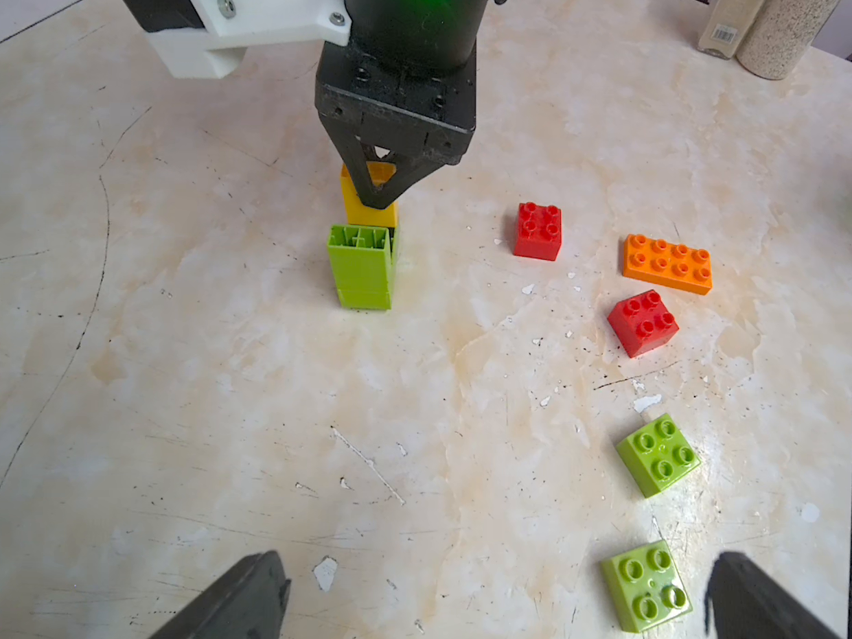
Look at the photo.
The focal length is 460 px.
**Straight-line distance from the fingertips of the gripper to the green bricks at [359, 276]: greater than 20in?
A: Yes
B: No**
B: No

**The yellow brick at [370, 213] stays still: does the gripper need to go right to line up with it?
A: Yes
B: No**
B: No

